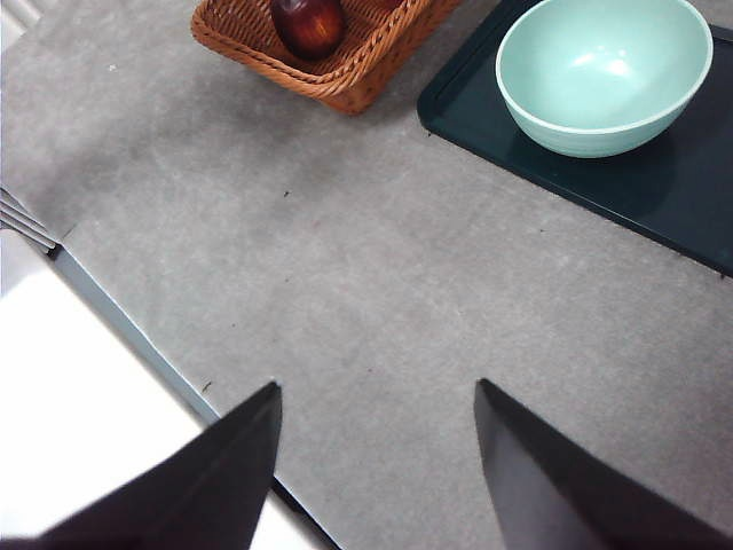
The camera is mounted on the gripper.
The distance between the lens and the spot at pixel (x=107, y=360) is 39.2cm.
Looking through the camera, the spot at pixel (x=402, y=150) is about 39.7cm away.
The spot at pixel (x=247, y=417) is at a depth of 10.2cm.
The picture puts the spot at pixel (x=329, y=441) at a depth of 31.7cm.
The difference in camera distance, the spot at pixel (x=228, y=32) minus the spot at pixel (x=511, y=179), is 10.1cm.
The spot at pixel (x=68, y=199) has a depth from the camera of 48.1cm.
